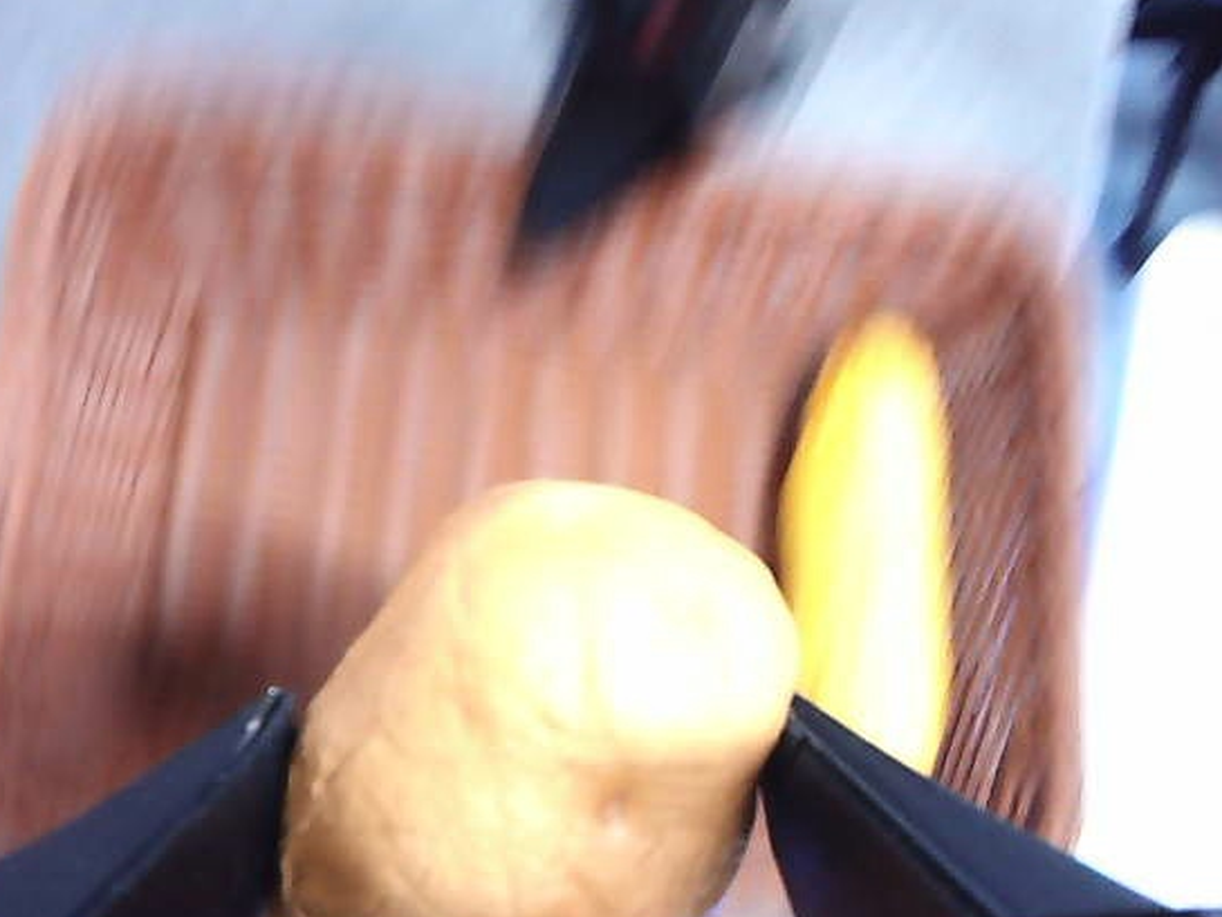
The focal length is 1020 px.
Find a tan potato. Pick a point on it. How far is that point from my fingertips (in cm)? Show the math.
Where the fingertips would meet: at (523, 720), depth: about 13.3 cm
Tan potato: at (541, 761), depth: about 9.9 cm
Forward = object depth - fingertip depth = 9.9 - 13.3 = -3.4 cm
Right of the fingertips: about 0.2 cm
Down from the fingertips: about -0.3 cm
Total distance = sqrt(forward^2 + right^2 + down^2) = sqrt((-3.4)^2 + 0.2^2 + (-0.3)^2) = 3.4 cm
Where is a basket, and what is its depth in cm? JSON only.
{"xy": [353, 424], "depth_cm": 34.2}
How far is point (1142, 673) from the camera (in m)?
0.366
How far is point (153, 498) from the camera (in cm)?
33.3
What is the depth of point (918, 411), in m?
0.328
